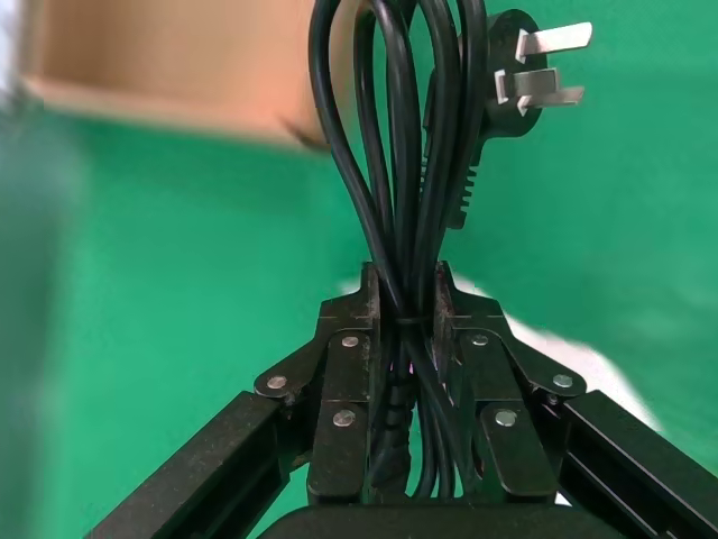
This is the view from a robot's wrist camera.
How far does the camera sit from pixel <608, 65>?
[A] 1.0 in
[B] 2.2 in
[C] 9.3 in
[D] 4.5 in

[C] 9.3 in

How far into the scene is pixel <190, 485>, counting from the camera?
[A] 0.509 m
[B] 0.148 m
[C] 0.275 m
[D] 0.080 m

[D] 0.080 m

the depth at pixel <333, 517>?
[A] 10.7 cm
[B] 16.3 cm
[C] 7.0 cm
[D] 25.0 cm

[C] 7.0 cm

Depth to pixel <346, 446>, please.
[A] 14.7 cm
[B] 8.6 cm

[B] 8.6 cm

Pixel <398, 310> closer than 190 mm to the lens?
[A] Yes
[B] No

[A] Yes

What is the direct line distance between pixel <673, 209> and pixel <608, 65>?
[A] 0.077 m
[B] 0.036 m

[A] 0.077 m

